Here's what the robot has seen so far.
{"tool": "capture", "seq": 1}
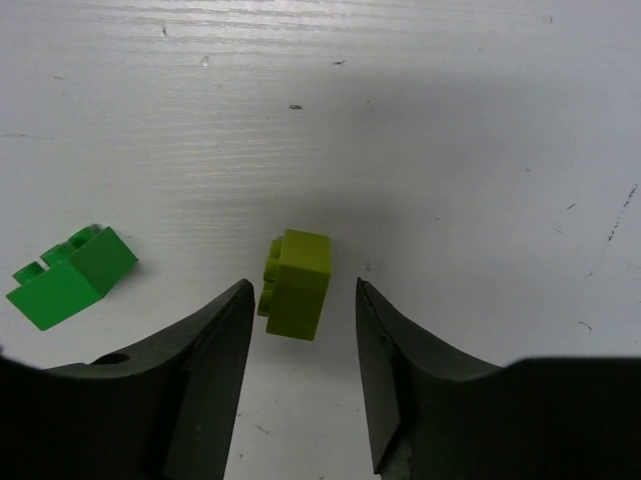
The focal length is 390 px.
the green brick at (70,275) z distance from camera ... 140 mm
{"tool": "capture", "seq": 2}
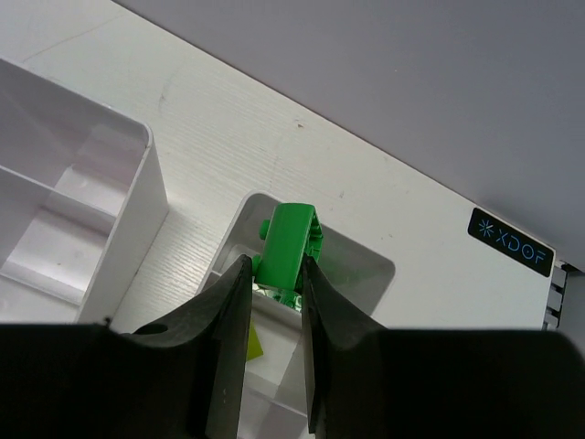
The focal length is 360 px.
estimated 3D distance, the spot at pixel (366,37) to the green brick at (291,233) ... 202 mm
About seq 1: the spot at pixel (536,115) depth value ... 148 mm
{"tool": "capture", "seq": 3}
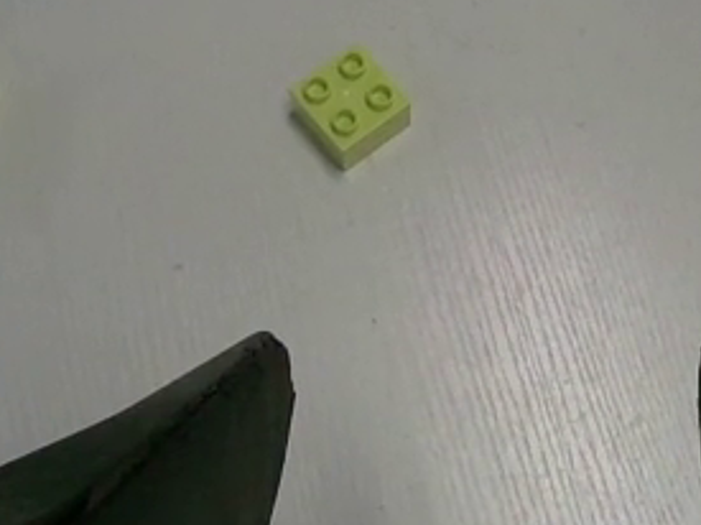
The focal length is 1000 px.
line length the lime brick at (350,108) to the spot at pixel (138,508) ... 275 mm
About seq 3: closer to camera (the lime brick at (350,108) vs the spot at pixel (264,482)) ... The spot at pixel (264,482)
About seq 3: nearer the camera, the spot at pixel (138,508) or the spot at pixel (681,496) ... The spot at pixel (138,508)
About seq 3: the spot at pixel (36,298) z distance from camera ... 371 mm
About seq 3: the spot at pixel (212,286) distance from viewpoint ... 369 mm
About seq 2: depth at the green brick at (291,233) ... 139 mm
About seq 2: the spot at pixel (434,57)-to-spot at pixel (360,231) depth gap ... 92 mm
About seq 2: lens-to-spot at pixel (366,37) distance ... 268 mm
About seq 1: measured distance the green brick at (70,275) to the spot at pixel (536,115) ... 183 mm
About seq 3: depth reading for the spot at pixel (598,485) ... 342 mm
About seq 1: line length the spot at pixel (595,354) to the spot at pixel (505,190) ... 108 mm
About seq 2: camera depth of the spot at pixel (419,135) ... 337 mm
